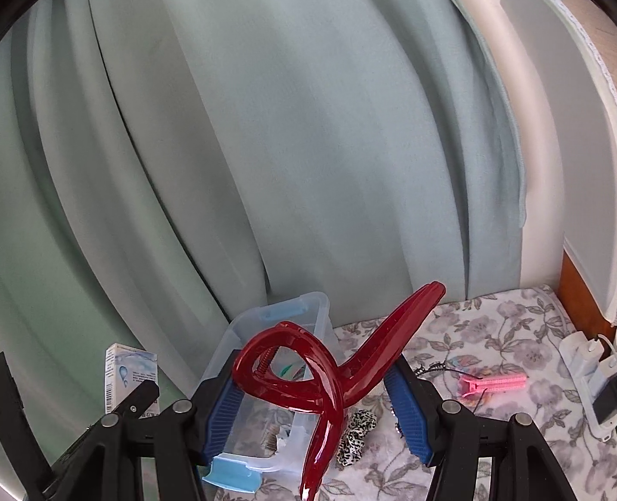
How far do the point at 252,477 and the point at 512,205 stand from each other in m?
0.557

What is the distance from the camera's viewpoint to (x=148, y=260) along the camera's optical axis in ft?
1.280

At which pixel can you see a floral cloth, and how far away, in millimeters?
(503,321), 386 millimeters

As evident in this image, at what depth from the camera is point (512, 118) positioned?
230mm

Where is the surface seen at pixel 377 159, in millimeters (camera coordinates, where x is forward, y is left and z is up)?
(357, -98, 133)

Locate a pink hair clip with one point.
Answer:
[494,383]

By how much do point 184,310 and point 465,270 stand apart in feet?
1.713

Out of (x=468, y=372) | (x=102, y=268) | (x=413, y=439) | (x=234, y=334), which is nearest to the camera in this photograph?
(x=413, y=439)

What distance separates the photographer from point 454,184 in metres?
0.355

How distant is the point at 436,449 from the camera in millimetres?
50

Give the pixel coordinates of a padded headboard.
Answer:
(589,153)

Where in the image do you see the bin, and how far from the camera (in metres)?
(309,312), 0.470 metres

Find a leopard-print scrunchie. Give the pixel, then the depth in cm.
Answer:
[356,437], 30.6 cm

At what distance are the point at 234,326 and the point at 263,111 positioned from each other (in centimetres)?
38.9

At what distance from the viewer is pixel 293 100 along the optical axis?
13.10 inches

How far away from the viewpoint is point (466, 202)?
0.370 metres

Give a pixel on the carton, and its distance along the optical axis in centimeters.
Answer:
[129,372], 16.6 centimeters

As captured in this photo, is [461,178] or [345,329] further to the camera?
[345,329]

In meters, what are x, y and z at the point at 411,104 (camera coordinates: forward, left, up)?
(0.291, -0.132, 0.196)

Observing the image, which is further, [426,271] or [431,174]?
[426,271]

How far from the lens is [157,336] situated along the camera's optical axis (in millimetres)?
359

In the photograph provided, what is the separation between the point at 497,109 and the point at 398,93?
0.156 metres

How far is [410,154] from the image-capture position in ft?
1.074
